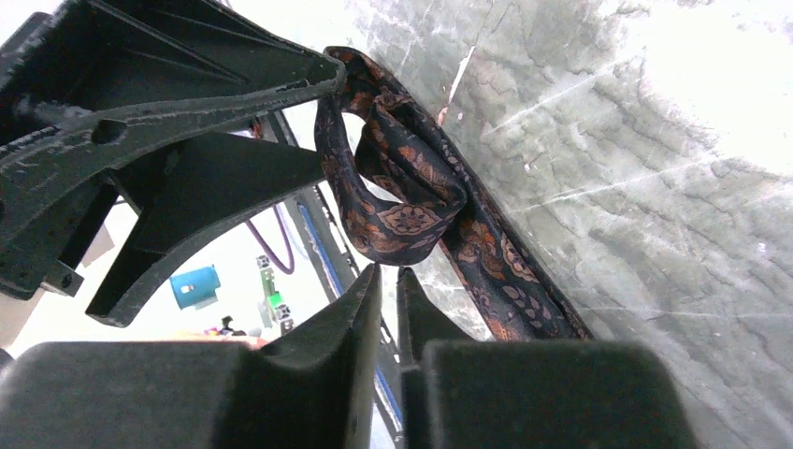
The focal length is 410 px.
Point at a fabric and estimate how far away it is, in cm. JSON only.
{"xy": [447, 215], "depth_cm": 15.2}
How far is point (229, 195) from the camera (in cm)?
19.0
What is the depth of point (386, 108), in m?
0.176
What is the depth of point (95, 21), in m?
0.129
